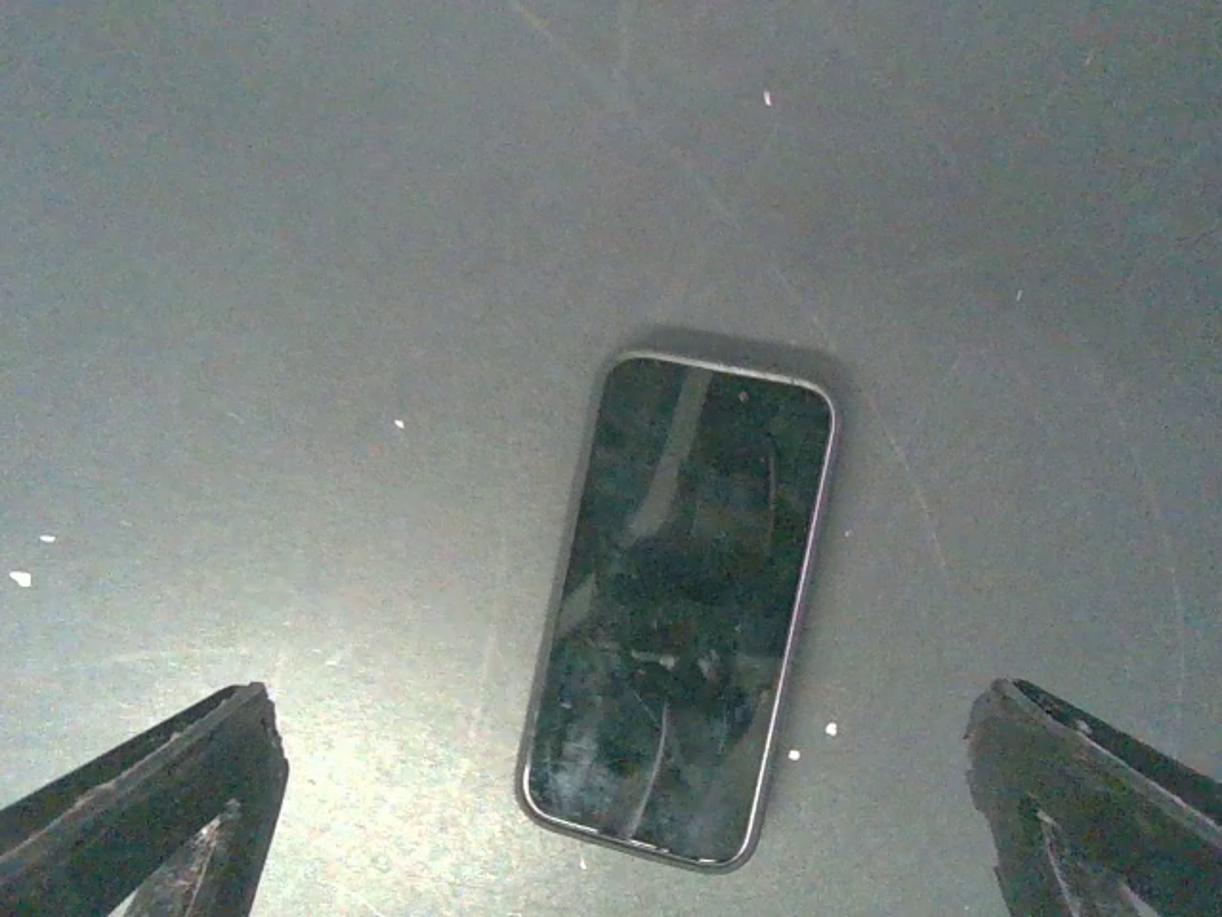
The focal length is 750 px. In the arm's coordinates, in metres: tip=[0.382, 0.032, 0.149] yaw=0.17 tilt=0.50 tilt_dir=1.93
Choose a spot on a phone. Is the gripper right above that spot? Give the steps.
Phone: at (676, 616)
Where the gripper would land: (667, 583)
Offset right in the image: about 0.002 m
Offset up in the image: about -0.011 m
Image right, in the arm's axes = (cos(yaw), sin(yaw)) = (cos(0.17), sin(0.17)) = (0.986, 0.169)
Image up, in the arm's axes = (-sin(yaw), cos(yaw)) = (-0.169, 0.986)
Move = offset right * image right + offset up * image up = 0.002 * (0.986, 0.169) + (-0.011) * (-0.169, 0.986) = (0.004, -0.011) m
Goal = tip + move = (0.382, 0.032) + (0.004, -0.011) = (0.386, 0.021) m
Length of the move = sqrt(0.004^2 + (-0.011)^2) = 0.012 m
Lined up (within 0.02 m)? 0.012 < 0.02, so yes
